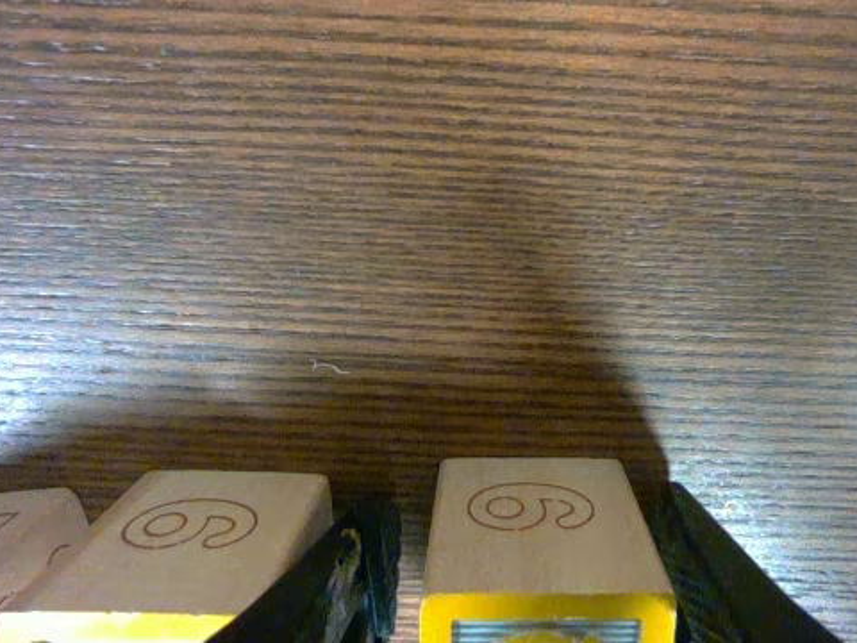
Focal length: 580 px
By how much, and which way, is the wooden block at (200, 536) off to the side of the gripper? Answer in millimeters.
left: 41

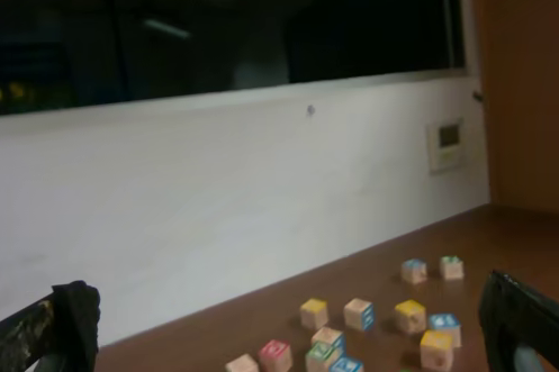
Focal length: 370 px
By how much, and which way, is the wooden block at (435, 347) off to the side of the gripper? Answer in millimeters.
right: 192

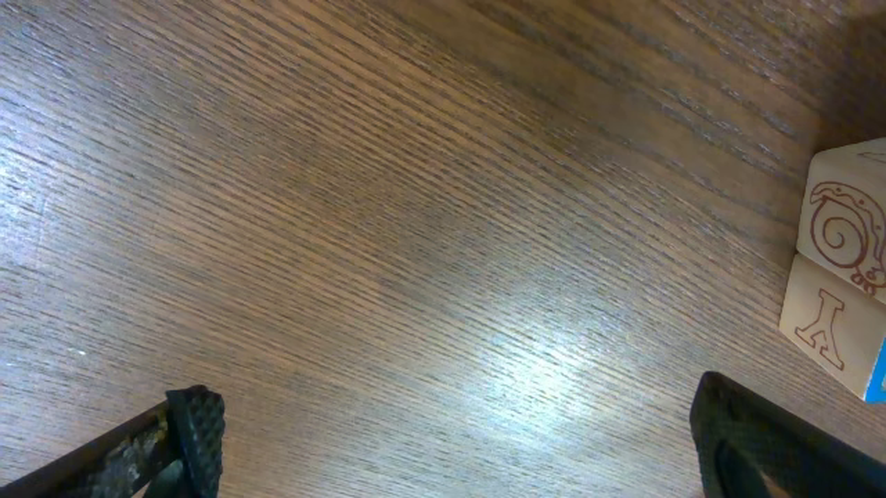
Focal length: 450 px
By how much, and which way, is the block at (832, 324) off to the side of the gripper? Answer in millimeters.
right: 106

